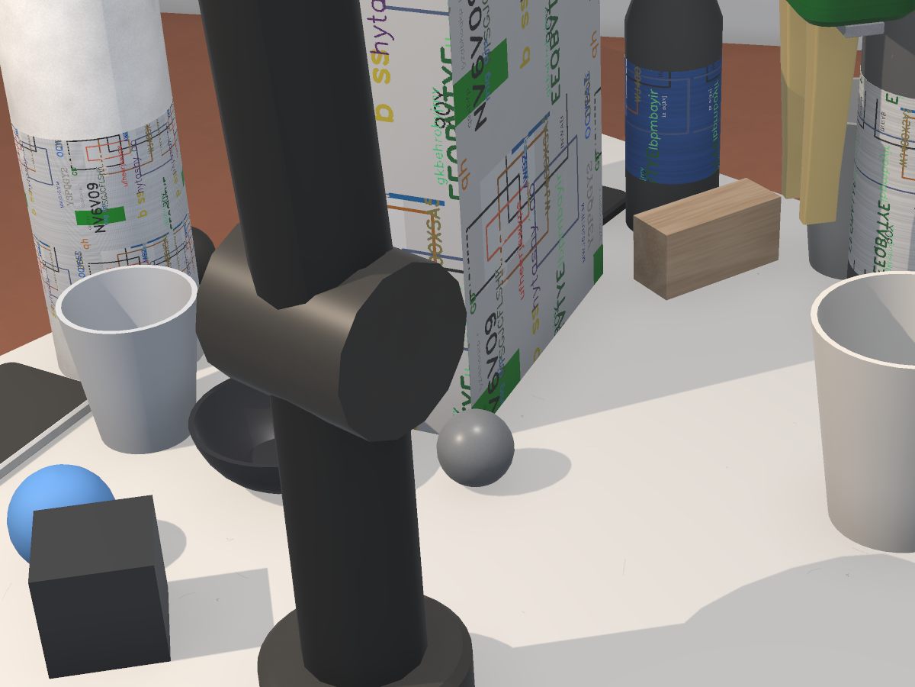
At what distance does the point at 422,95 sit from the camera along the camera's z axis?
86.3 centimetres

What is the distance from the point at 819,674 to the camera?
78.6 centimetres

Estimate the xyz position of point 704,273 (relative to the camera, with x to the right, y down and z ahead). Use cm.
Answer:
(15.0, -4.2, 108.6)

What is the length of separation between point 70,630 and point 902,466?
384 mm

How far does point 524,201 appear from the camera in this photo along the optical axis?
38.00 inches

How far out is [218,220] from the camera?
9.245ft

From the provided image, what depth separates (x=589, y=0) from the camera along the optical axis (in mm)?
1005

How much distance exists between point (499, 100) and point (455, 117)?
0.054 m

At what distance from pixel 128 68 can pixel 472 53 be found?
192 millimetres

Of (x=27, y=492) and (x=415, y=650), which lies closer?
(x=415, y=650)

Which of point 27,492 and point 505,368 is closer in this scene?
point 27,492

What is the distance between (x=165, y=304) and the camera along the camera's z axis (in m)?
0.979

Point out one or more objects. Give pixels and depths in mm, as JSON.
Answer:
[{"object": "cube", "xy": [99, 586], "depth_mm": 789}, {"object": "cup", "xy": [136, 362], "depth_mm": 926}]

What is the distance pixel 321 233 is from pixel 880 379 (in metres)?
0.294

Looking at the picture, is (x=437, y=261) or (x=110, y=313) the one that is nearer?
(x=437, y=261)

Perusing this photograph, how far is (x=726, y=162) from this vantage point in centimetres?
290.3

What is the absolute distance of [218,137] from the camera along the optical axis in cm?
309.8

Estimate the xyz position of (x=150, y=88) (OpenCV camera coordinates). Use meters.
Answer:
(-0.163, -0.135, 0.953)
